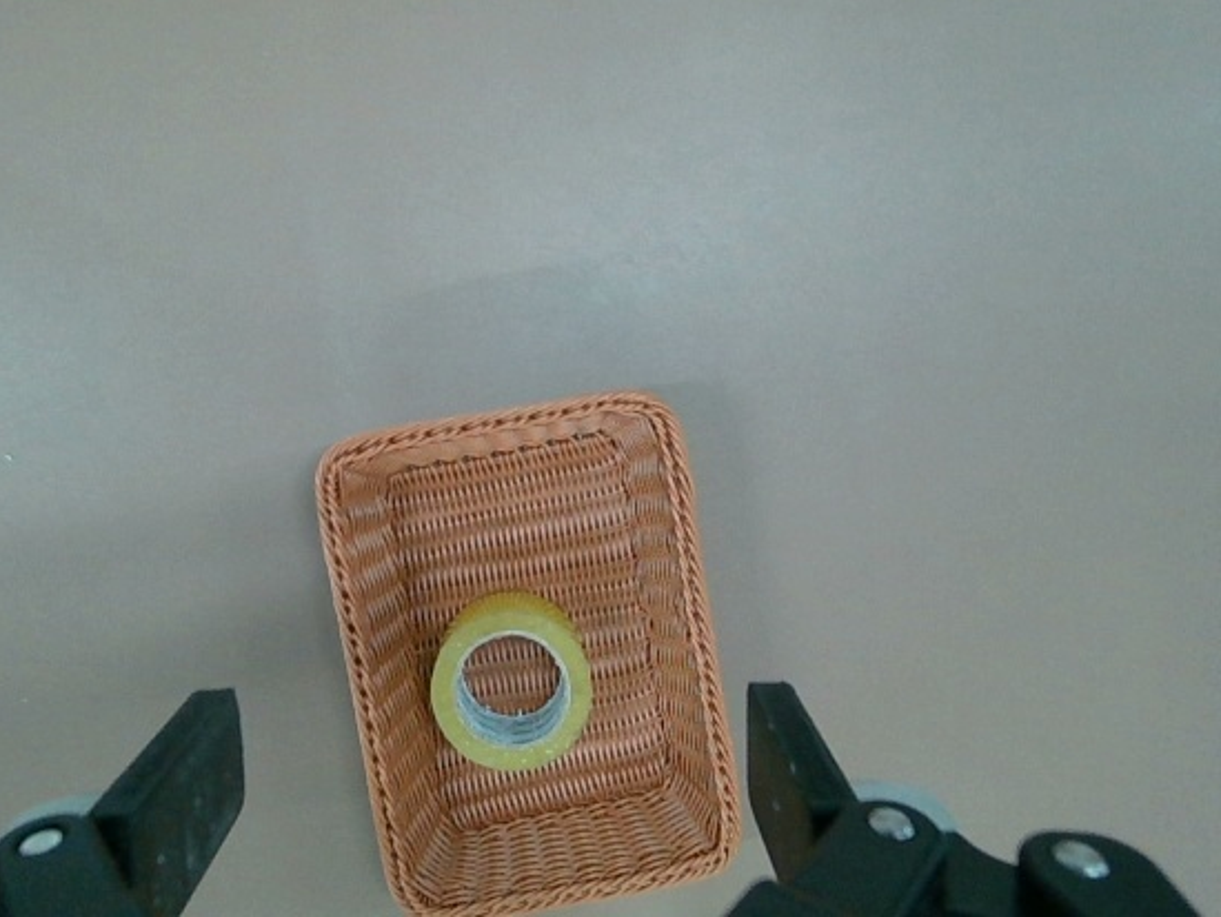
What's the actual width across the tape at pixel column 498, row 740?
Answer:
I'd put it at 107mm.
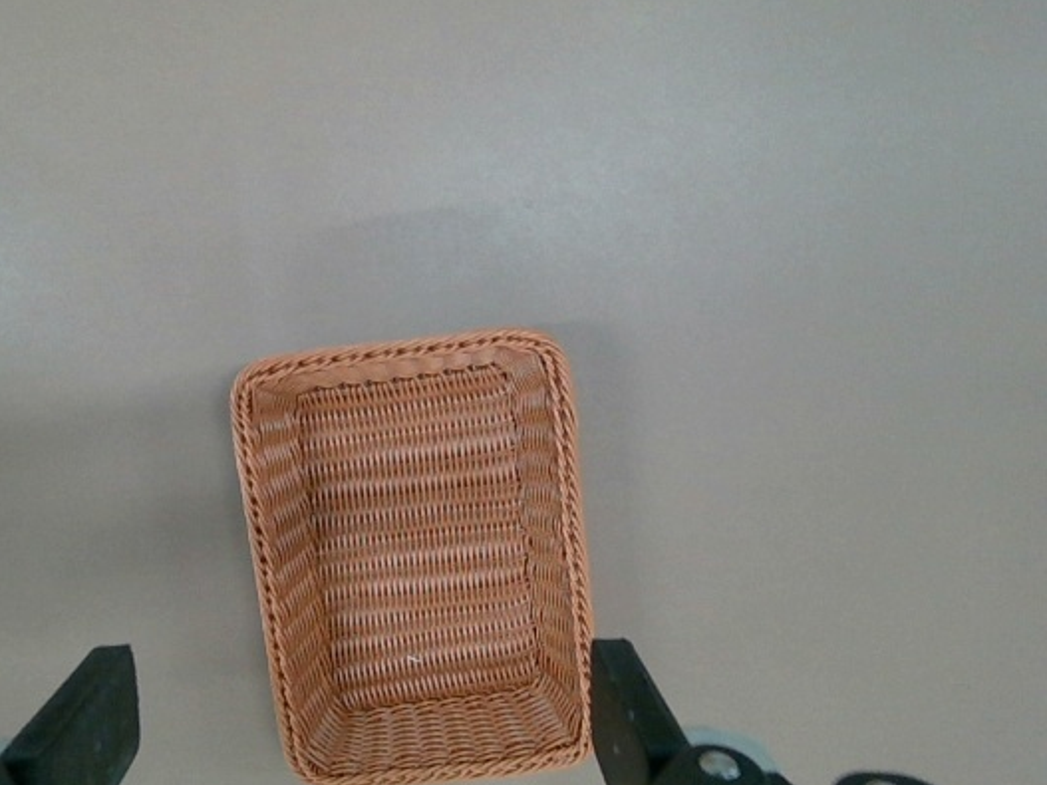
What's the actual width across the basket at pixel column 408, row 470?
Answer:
I'd put it at 243mm.
